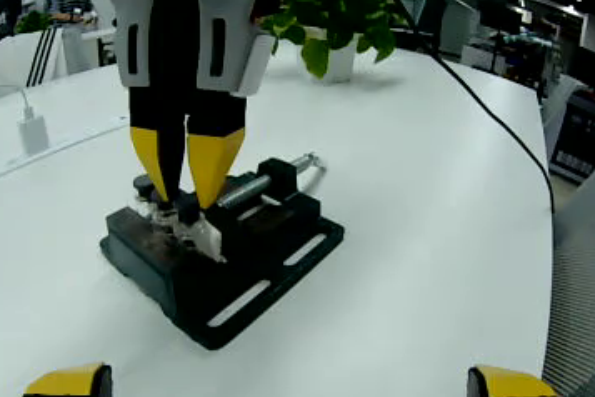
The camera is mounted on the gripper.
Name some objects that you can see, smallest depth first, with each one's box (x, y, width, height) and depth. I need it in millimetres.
1. black bench vise: [100, 153, 243, 197], 248 mm
2. white power adapter: [18, 105, 30, 52], 370 mm
3. green potted plant: [15, 10, 37, 23], 2218 mm

